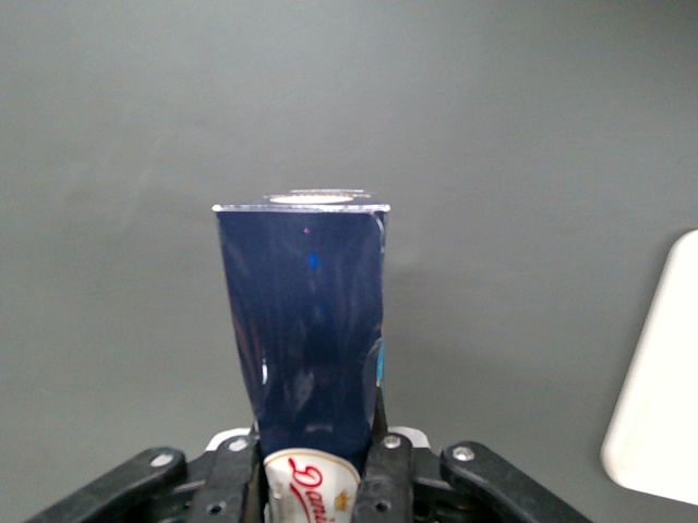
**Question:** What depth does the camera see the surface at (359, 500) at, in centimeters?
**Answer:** 8.6 centimeters

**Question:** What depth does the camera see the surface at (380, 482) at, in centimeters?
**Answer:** 9.5 centimeters

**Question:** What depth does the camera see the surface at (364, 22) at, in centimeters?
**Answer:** 35.9 centimeters

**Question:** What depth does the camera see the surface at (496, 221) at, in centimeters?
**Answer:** 38.6 centimeters

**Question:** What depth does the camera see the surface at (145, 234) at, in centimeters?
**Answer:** 37.7 centimeters

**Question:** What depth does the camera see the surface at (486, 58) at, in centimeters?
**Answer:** 36.7 centimeters

